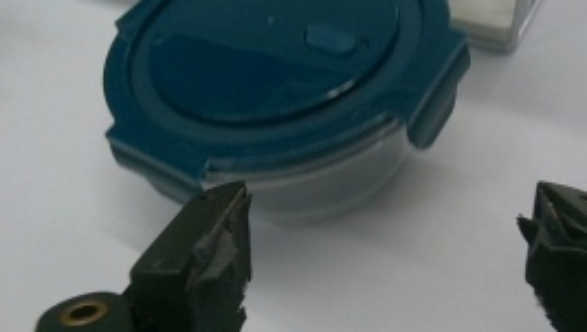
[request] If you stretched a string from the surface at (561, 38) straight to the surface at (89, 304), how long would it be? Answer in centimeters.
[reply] 27.6 cm
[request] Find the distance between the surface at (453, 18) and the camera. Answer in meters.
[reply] 0.266 m
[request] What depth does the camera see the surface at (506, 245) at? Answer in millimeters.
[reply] 196 mm
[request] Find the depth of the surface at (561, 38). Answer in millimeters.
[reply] 258 mm
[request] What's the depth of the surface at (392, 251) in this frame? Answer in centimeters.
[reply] 20.8 cm
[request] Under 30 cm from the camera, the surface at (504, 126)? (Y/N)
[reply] Y
